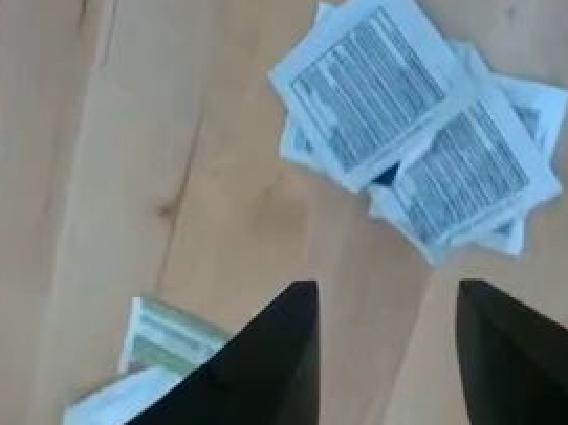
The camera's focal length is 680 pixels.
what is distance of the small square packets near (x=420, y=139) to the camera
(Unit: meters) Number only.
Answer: 0.198
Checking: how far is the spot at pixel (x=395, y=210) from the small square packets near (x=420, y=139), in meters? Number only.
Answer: 0.023
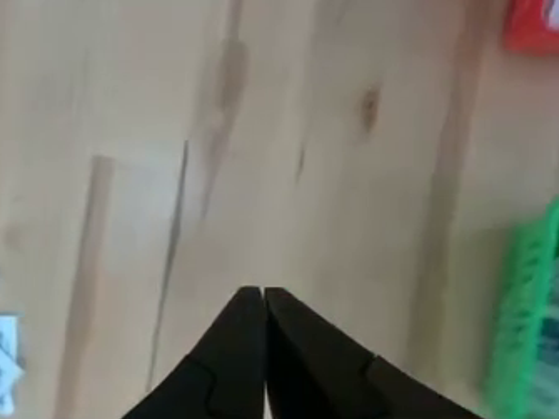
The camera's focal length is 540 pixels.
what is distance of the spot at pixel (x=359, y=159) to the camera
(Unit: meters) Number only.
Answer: 0.266
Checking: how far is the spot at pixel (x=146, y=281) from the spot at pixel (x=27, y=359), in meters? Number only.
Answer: 0.072
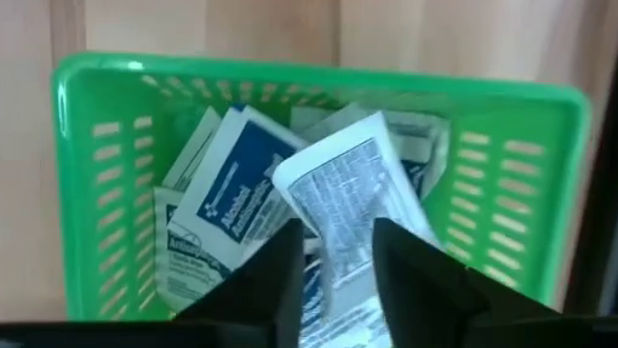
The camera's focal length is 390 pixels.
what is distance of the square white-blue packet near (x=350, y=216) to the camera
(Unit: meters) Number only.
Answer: 0.119
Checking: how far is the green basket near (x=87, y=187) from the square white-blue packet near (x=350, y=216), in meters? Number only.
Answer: 0.075
